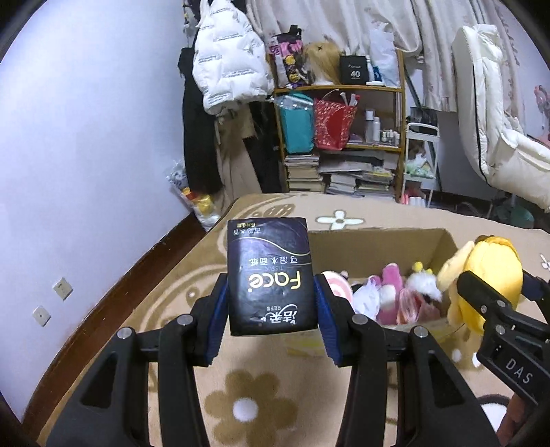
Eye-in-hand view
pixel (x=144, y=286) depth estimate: 103cm
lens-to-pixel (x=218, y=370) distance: 24cm
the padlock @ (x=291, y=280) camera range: not in view
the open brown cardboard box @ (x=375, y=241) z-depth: 28cm
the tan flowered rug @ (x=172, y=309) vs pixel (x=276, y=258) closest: pixel (x=276, y=258)
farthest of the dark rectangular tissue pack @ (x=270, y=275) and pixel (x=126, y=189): pixel (x=126, y=189)
